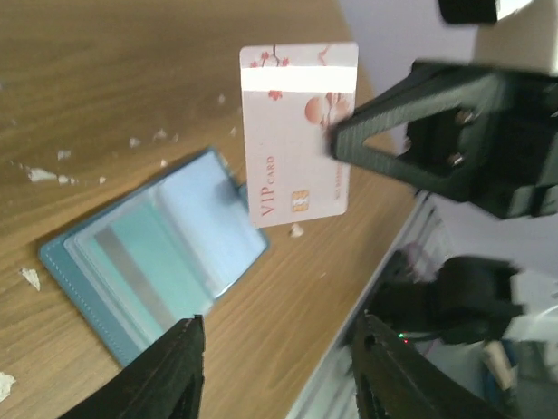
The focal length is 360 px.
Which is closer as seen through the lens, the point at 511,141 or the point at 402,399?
the point at 402,399

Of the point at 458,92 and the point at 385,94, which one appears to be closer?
the point at 458,92

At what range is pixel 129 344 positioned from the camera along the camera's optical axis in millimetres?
214

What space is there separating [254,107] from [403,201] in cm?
49.8

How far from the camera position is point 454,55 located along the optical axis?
55.5cm

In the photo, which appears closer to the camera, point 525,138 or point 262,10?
point 525,138

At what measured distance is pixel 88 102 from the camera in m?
0.235

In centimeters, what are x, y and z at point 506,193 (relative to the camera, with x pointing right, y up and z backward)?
(10.8, 0.7, -16.8)

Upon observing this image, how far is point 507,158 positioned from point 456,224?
0.568 meters

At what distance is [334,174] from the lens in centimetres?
18.0

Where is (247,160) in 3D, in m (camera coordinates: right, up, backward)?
(-0.014, 0.023, -0.165)

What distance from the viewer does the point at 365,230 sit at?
48.2cm

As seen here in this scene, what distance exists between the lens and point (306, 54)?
152mm

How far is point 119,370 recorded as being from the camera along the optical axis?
21.5cm

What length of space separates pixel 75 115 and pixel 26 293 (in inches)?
4.44

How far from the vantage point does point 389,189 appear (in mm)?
566

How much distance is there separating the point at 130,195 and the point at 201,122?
0.097 m

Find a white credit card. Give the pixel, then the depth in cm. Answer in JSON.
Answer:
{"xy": [300, 135], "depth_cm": 16.6}
